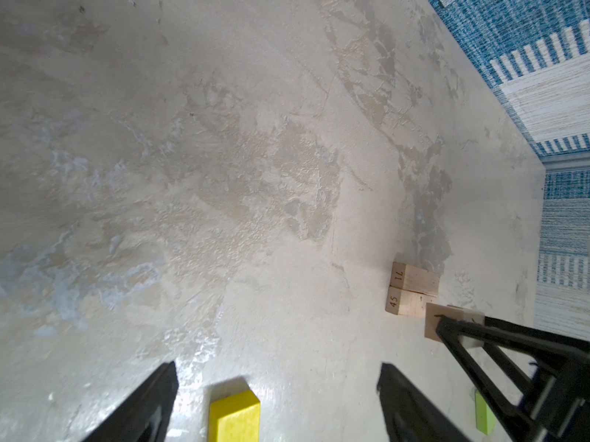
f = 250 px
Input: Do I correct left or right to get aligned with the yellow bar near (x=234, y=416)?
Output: I'd say left.
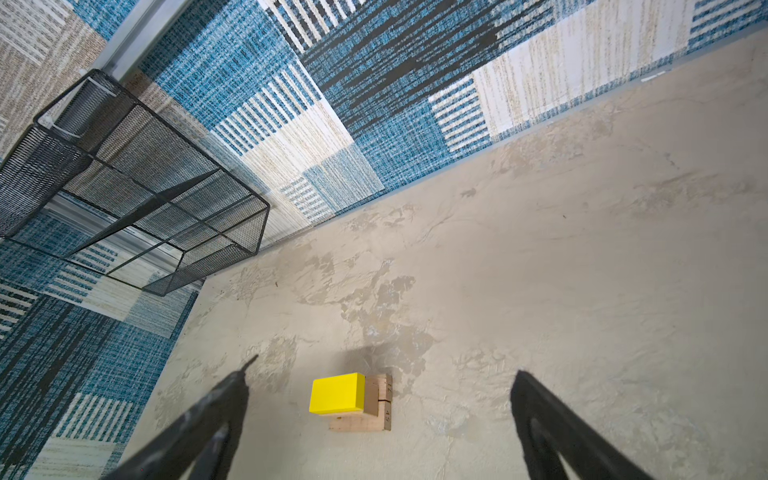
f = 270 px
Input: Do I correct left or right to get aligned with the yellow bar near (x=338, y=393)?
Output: I'd say left.
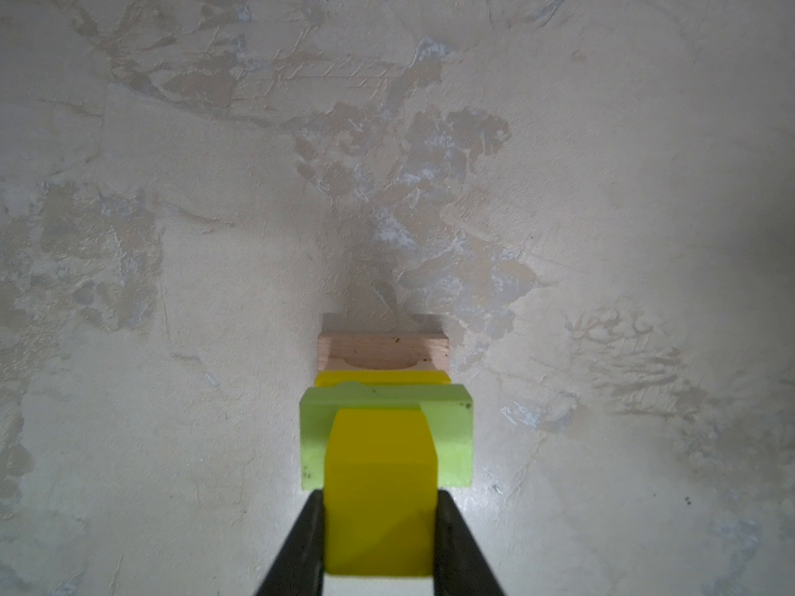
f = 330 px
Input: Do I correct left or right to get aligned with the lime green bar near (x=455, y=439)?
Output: I'd say right.
